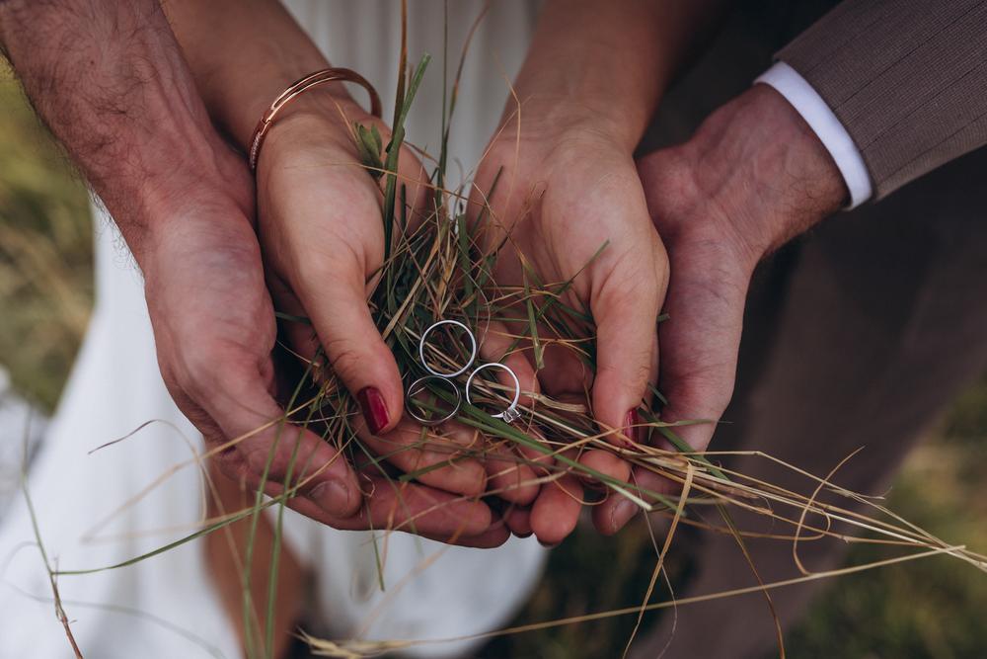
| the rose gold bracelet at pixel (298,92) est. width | 2.1 in. |
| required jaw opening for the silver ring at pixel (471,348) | 0.9 in. |
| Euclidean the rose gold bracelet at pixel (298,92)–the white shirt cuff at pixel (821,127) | 8.9 in. |
